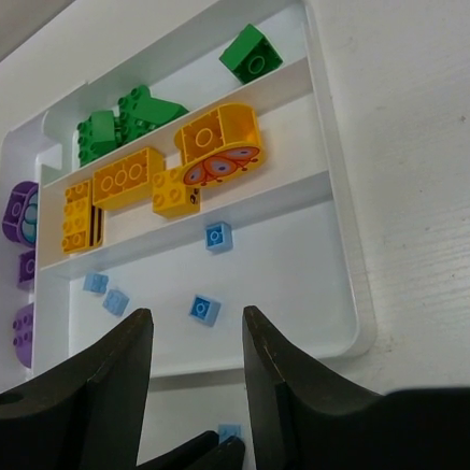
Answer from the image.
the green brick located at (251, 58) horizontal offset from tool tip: Right: 34 mm
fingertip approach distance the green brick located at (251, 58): 214 mm
